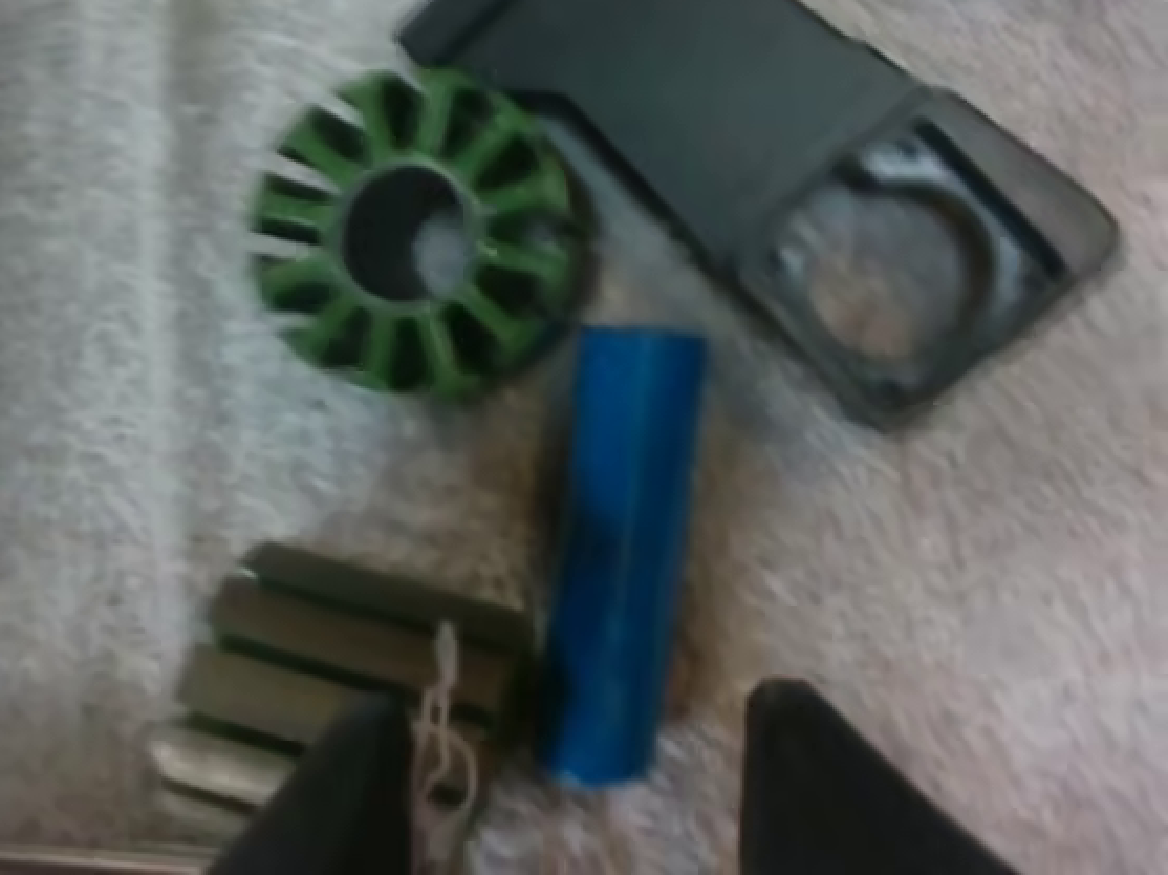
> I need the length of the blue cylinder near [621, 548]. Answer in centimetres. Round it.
roughly 6 centimetres
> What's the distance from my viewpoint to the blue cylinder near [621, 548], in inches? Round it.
roughly 7 inches
